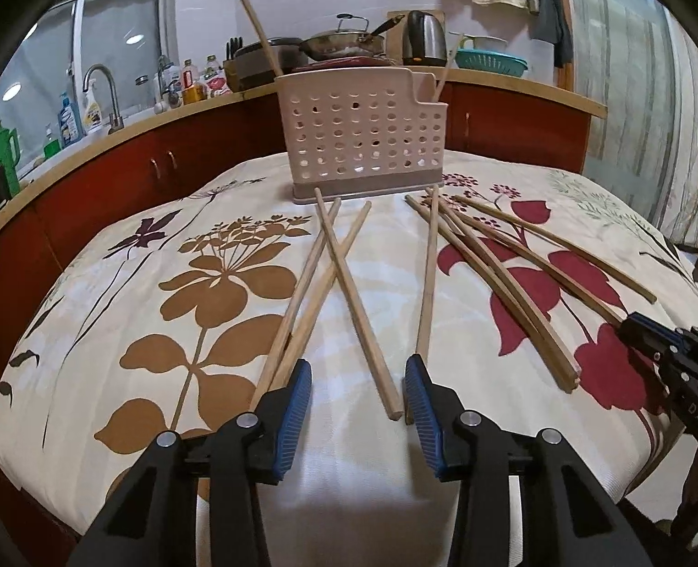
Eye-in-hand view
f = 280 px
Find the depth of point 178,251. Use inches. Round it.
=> 10 inches or so.
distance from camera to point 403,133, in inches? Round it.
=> 11 inches, roughly.
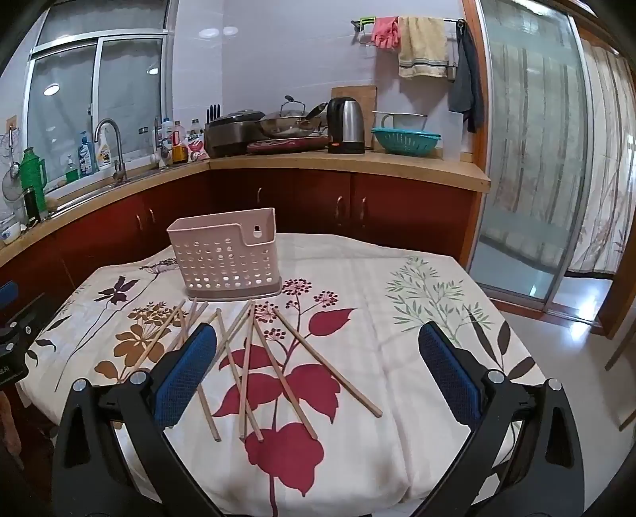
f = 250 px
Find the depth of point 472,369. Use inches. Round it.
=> 3 inches or so.
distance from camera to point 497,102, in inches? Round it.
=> 34 inches, roughly.
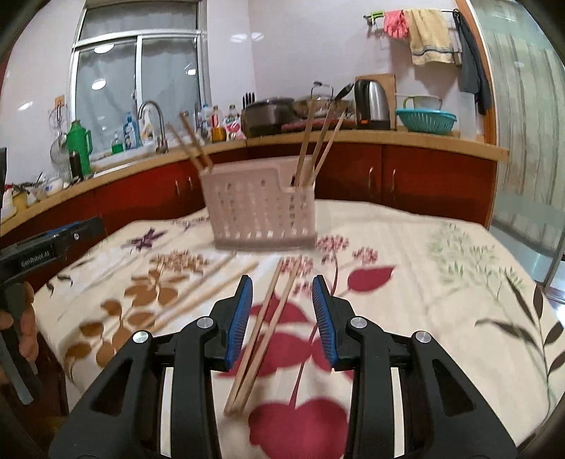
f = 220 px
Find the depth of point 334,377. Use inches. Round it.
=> 6 inches or so.
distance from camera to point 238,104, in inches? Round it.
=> 52 inches, roughly.
